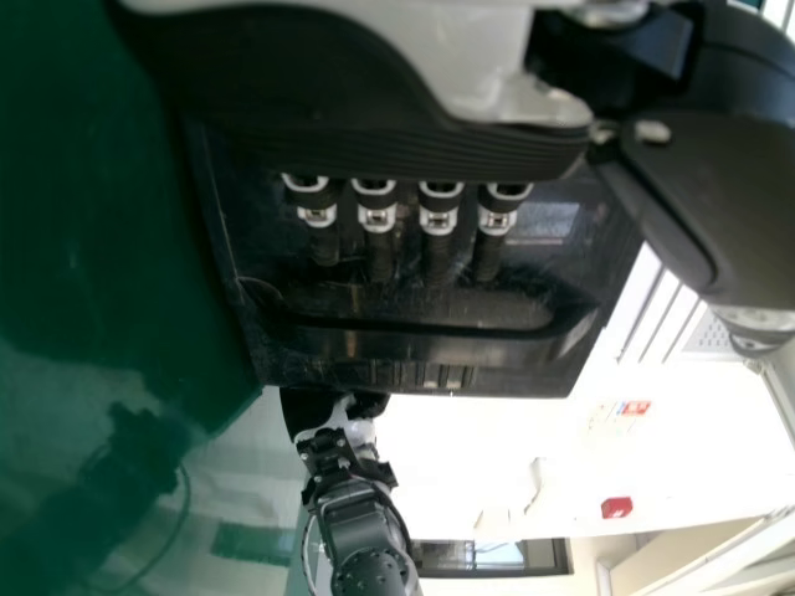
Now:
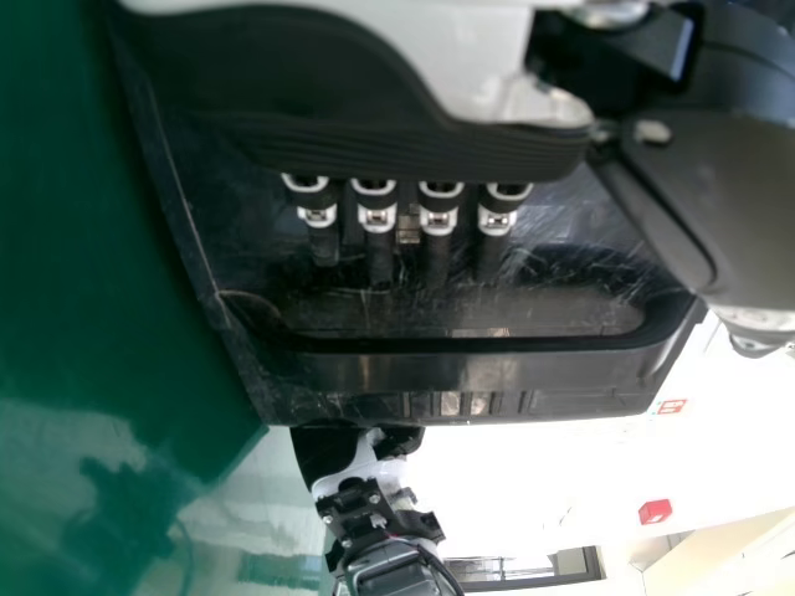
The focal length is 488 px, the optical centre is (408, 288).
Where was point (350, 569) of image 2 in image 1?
[320, 501]
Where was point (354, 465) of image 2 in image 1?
[329, 422]
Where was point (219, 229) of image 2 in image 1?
[244, 233]
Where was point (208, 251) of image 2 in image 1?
[234, 248]
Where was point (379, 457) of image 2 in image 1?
[350, 418]
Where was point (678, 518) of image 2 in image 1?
[638, 515]
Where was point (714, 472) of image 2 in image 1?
[676, 475]
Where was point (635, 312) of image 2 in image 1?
[547, 313]
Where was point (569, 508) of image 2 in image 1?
[535, 497]
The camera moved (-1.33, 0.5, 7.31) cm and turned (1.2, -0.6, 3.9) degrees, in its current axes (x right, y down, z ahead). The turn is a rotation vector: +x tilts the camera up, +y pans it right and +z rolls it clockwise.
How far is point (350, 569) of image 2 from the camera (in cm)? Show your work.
Same point in image 1: (320, 501)
Lens distortion: too large to triangulate
Estimated depth ≈ 23.9 cm
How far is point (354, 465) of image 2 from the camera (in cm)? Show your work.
Same point in image 1: (329, 422)
Lens distortion: too large to triangulate
Estimated depth ≈ 29.4 cm
